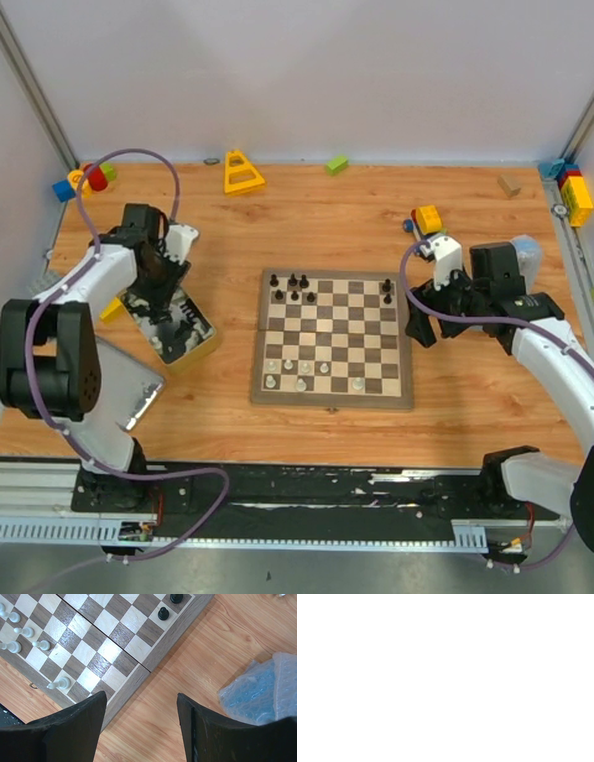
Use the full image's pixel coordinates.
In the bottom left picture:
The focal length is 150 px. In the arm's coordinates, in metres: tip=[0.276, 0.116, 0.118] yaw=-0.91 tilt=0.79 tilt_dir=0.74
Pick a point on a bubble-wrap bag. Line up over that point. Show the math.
Bubble-wrap bag: pixel (259, 692)
Where the gripper would land: (149, 682)
Error right in the picture ~ 0.141 m
Error up in the picture ~ -0.006 m
Picture right, in the arm's axes = (cos(yaw), sin(yaw)) = (cos(-0.91), sin(-0.91)) = (0.614, -0.790)
Picture up, in the arm's axes = (-sin(yaw), cos(yaw)) = (0.790, 0.614)
Move = error right * picture right + error up * picture up = 0.141 * (0.614, -0.790) + (-0.006) * (0.790, 0.614) = (0.082, -0.115) m
Target = tip + move = (0.276, 0.116) + (0.082, -0.115) = (0.358, 0.001) m
Length of the move = sqrt(0.082**2 + (-0.115)**2) = 0.141 m
Lined up before the move (within 0.02 m)? 0.141 >= 0.02, so no
